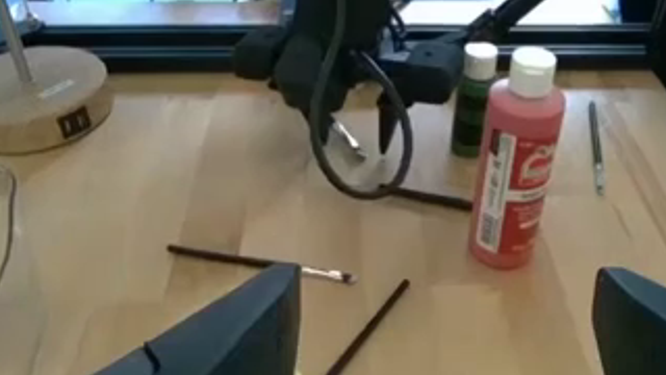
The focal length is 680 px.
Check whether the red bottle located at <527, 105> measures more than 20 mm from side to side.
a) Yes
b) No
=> a) Yes
